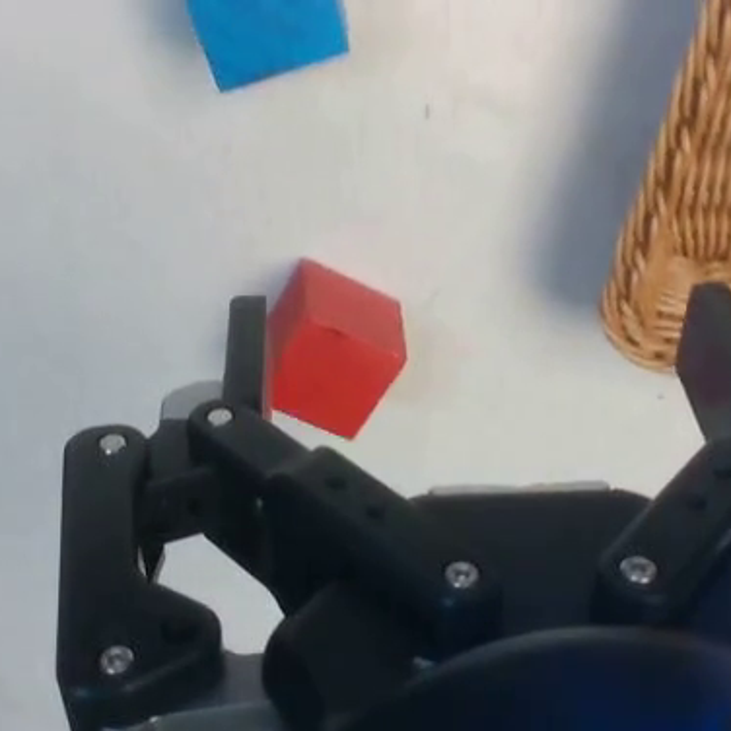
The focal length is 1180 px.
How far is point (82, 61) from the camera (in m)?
0.467
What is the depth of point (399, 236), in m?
0.517
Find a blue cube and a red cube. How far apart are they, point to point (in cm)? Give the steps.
Blue cube: at (267, 34), depth ≈ 40.8 cm
Red cube: at (333, 350), depth ≈ 49.4 cm
Difference in the image plane ≈ 10.1 cm
Depth difference = 49.4 − 40.8 = 8.6 cm
Straight-line distance = √(difference in the image plane² + depth difference²) = √(10.1² + 8.6²) = 13.3 cm
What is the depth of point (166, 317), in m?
0.541
